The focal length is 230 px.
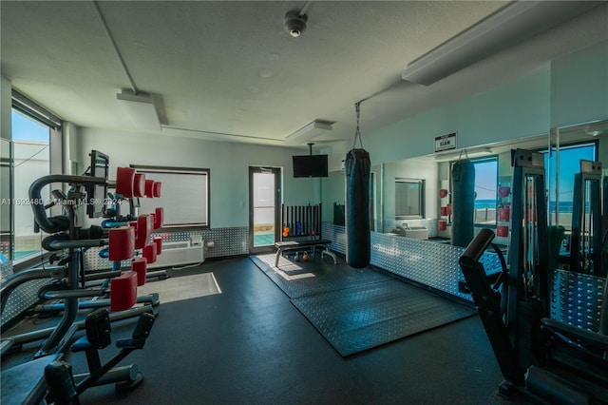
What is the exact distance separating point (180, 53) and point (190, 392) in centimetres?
283

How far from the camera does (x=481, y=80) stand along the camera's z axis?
266cm

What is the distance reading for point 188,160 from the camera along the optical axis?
524cm

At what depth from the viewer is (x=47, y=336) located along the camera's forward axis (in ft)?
7.49

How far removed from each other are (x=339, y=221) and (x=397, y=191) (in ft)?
5.69

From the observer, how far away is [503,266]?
74.0 inches

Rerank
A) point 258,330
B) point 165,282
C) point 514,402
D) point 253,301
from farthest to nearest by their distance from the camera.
point 165,282 → point 253,301 → point 258,330 → point 514,402

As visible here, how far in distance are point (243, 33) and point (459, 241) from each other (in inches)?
144

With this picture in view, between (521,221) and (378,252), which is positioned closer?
(521,221)

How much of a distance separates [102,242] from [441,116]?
14.4 feet

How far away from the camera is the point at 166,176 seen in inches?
201

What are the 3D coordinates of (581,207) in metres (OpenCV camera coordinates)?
(2.63, 0.05, 2.22)

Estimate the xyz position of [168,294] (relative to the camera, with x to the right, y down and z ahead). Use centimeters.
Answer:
(-205, 139, 354)

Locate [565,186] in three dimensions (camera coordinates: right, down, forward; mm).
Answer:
(2564, -154, 2293)

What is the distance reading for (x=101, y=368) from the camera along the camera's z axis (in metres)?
1.68

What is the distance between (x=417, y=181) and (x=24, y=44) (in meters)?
5.46

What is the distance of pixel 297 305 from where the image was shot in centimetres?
313

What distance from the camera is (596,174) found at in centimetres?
218

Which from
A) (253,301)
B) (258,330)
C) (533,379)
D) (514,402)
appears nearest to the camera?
(533,379)

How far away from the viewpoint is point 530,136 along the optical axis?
2576 millimetres

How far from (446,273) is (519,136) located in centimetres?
198

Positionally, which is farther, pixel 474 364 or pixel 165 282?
pixel 165 282

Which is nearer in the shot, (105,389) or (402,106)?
(105,389)
